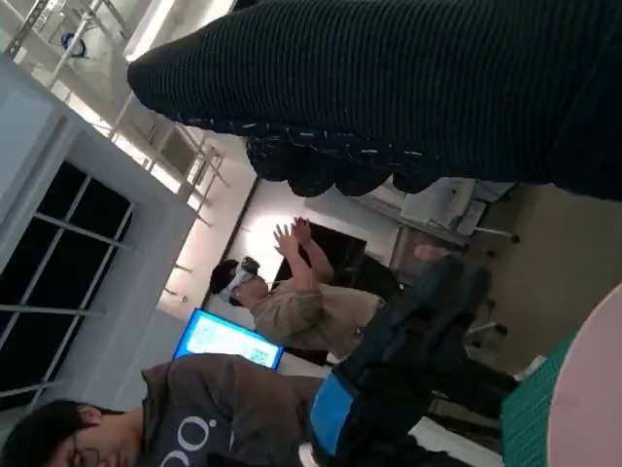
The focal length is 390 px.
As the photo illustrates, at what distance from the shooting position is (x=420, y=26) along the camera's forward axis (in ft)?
0.291

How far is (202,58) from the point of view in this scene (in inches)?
4.00

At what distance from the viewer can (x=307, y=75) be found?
0.098 m

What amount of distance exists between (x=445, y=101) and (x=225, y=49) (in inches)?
2.25

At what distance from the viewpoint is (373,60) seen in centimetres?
9.3

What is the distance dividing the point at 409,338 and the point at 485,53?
18.1 cm

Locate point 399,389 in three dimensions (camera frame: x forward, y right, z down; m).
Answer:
(0.235, 0.054, 0.095)

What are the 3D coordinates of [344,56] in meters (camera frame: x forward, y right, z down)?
(0.095, 0.008, -0.043)

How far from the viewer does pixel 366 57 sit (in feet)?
0.307

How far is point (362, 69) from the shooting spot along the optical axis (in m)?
0.094

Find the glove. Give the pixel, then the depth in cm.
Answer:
(408, 88), 9.2 cm

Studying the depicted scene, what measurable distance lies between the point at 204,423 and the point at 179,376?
101 mm

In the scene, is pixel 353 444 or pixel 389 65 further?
pixel 353 444

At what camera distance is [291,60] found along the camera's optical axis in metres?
0.099

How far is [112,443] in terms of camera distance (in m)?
0.674

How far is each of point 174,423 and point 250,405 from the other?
0.147 m

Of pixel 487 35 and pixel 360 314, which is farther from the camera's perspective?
pixel 360 314

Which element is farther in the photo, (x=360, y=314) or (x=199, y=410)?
(x=360, y=314)
